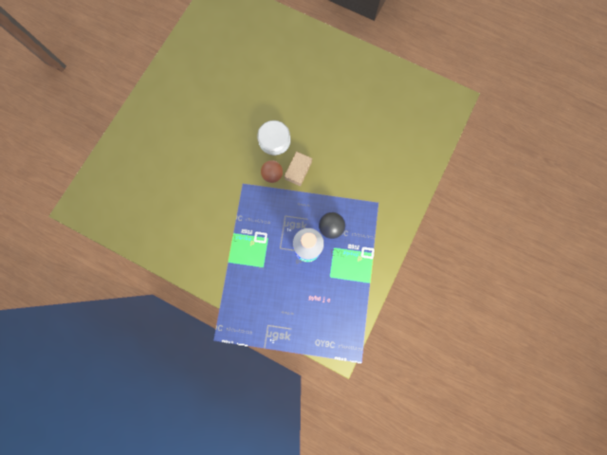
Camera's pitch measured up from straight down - 9 deg
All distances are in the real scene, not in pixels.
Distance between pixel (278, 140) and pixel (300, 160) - 3.0 inches
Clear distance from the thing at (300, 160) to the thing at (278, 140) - 1.2 inches
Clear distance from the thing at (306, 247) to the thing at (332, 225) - 0.6 inches
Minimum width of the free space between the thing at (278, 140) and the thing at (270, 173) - 1.1 inches
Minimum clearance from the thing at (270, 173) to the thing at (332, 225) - 5.7 inches
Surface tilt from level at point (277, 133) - 0 deg
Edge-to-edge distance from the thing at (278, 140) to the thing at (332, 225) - 8.1 inches
